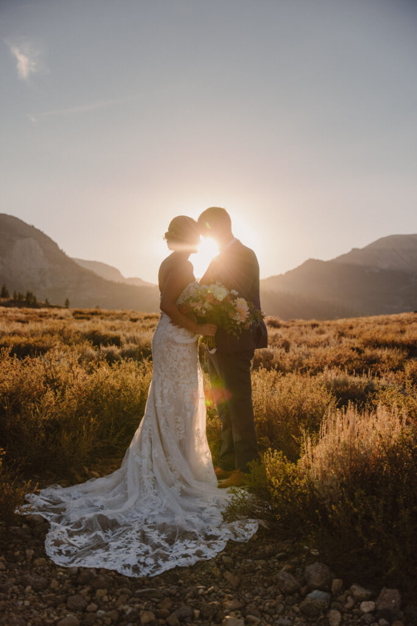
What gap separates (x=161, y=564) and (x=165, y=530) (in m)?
0.38

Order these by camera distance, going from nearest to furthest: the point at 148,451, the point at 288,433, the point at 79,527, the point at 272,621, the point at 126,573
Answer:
the point at 272,621 < the point at 126,573 < the point at 79,527 < the point at 148,451 < the point at 288,433

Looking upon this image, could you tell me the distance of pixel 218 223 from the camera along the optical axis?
163 inches

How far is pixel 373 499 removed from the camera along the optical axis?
8.46ft

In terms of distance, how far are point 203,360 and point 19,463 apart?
250 inches

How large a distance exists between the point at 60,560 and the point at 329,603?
1789 mm

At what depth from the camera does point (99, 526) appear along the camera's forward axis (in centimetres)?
327

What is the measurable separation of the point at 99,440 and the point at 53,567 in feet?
6.54

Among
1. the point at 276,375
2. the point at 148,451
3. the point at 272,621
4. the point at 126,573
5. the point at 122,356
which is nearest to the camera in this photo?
the point at 272,621

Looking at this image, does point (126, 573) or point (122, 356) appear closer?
point (126, 573)

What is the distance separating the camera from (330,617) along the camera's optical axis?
2.22m

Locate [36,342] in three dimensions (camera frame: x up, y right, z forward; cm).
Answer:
(-74, -429, 1019)

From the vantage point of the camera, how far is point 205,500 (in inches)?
147

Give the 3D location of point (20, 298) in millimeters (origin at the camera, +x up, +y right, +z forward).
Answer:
(1355, -17753, 38438)

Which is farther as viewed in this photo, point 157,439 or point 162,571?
point 157,439

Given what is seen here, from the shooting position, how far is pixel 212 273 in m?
4.20

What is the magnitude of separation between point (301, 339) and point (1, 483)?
1257 cm

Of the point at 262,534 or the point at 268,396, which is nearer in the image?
the point at 262,534

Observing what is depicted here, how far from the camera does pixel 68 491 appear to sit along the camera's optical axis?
381cm

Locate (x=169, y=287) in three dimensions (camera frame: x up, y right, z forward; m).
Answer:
(0.24, -0.37, 3.86)

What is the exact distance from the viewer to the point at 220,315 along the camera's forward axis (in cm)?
391

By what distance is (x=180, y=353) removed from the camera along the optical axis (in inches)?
159

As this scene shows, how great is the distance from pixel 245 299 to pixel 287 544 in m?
2.17
